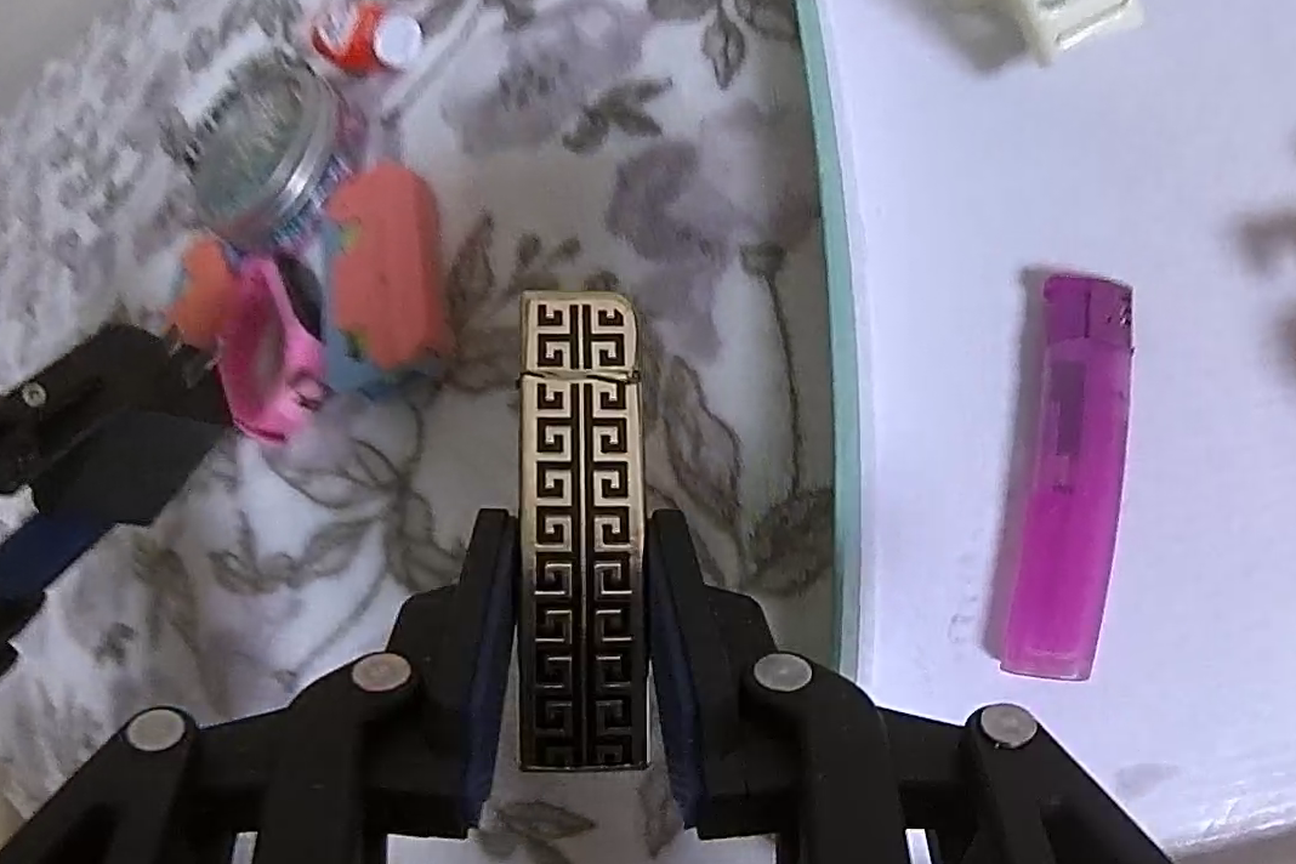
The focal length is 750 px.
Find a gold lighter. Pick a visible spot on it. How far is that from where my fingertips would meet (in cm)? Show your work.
Where the fingertips would meet: at (577, 541), depth ≈ 12.9 cm
Gold lighter: at (583, 524), depth ≈ 11.4 cm
Ahead = object depth - fingertip depth = 11.4 - 12.9 = -1.5 cm
Right of the fingertips ≈ 0.1 cm
Down from the fingertips ≈ -0.7 cm
Total distance = √(ahead² + right² + down²) = √((-1.5)² + 0.1² + (-0.7)²) = 1.7 cm
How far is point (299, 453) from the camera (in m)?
0.23
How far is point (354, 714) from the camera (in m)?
0.07
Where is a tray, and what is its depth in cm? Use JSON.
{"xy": [962, 177], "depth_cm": 15.4}
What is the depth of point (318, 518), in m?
0.22
